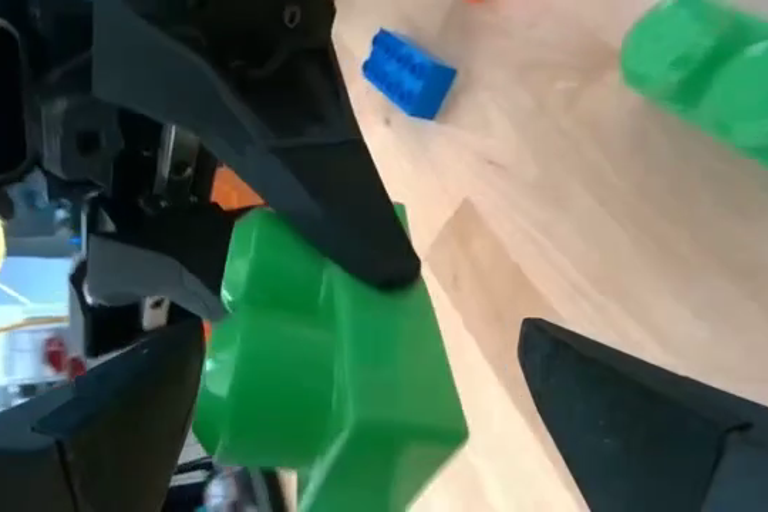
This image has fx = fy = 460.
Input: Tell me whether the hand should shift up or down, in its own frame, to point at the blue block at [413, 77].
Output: up
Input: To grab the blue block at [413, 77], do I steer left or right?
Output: right
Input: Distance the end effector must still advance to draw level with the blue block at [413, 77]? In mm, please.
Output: about 190 millimetres
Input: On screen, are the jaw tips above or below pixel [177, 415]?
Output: above
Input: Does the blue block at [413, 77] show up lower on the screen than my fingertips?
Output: no
